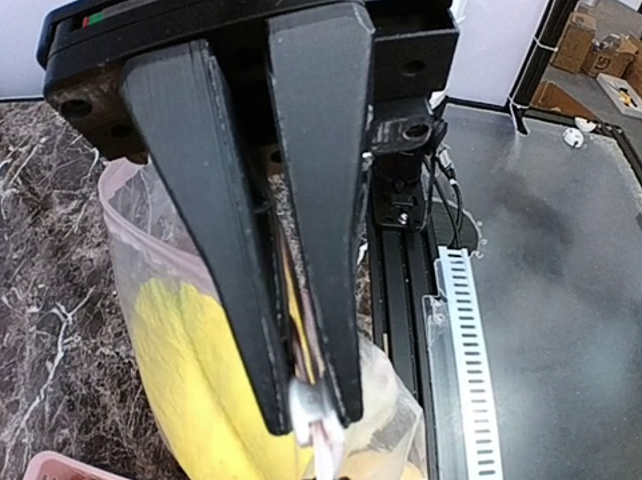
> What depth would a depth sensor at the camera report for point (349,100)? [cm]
about 8.0 centimetres
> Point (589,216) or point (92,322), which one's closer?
point (92,322)
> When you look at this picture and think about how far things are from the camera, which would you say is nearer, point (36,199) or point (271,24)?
point (271,24)
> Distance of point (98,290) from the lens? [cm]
about 46.7 centimetres
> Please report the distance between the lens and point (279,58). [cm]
about 8.0 centimetres
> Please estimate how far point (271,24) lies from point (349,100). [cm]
about 2.1 centimetres
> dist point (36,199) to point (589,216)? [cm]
about 80.4 centimetres
